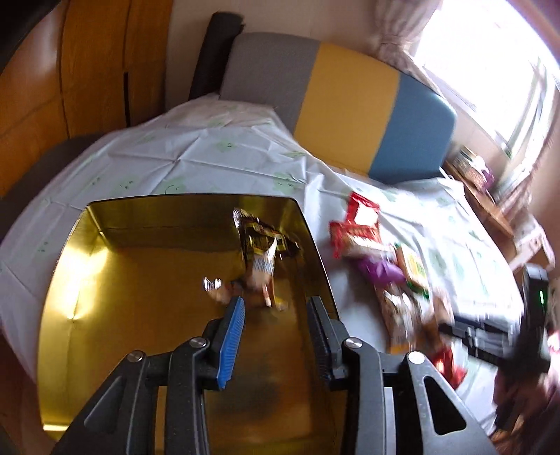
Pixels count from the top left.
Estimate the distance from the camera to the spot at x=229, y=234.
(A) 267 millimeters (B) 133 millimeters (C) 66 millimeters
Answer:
(A)
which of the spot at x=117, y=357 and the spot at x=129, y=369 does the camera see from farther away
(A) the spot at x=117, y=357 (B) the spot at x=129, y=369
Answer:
(A)
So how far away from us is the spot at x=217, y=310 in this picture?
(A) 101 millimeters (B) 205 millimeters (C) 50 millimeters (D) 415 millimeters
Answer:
(B)
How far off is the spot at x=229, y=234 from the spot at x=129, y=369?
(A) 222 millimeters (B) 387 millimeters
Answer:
(A)
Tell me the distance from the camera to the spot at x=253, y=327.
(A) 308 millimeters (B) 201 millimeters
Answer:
(B)
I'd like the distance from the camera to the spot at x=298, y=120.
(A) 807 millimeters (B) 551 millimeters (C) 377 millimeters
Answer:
(A)
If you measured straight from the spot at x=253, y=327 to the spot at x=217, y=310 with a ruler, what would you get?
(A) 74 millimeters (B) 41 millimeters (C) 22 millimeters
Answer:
(B)
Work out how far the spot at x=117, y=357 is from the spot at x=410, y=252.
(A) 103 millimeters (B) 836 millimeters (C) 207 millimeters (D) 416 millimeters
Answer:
(D)
